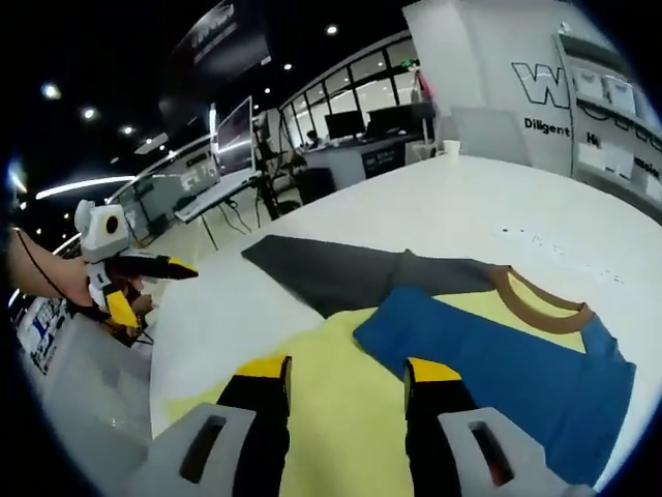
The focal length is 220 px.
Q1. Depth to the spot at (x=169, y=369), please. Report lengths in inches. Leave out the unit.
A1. 8.2

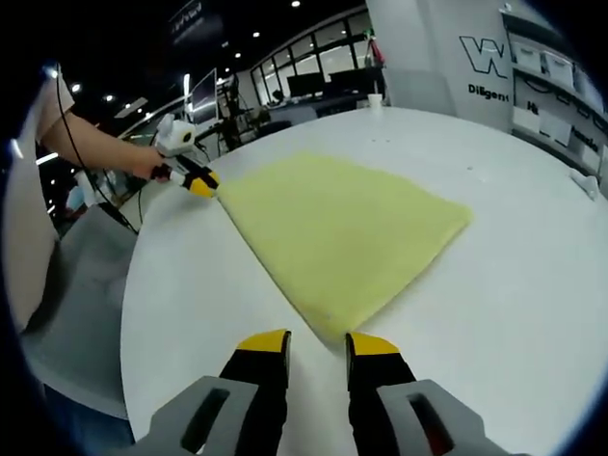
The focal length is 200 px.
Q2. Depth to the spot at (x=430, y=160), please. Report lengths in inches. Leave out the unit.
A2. 12.0

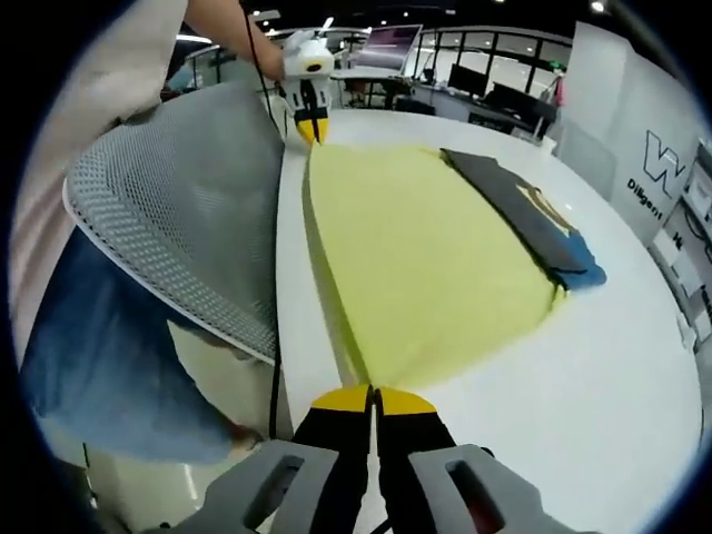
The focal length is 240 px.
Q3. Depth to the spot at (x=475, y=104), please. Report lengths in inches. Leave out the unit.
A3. 66.3

